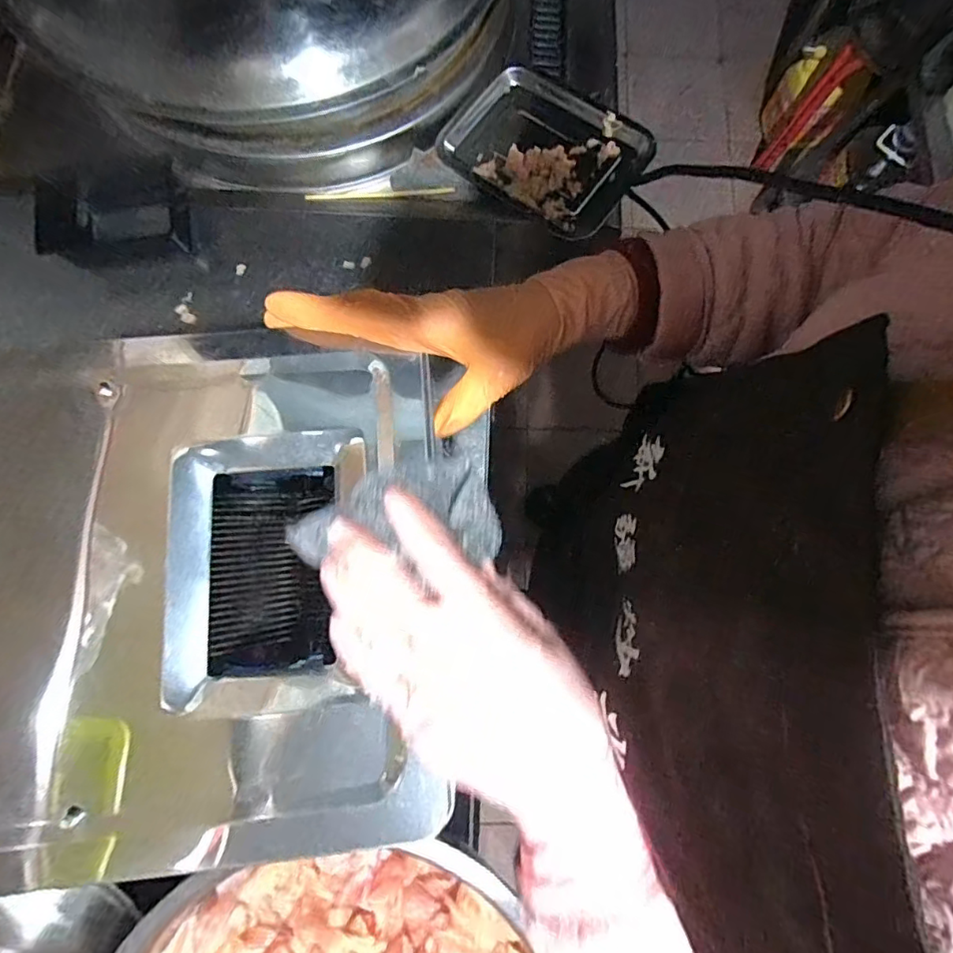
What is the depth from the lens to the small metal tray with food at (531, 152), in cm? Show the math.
Edges: (462, 109), (622, 198)
Physical span across the line of sight ≈ 24.2 cm
Span in the image = √((622 - 462)² + (198 - 109)²) = 183 px
Focal length ≈ 560 px
Depth = focal length × physical span / span in the image = 560 × 24.2 / 183 = 74.1 cm
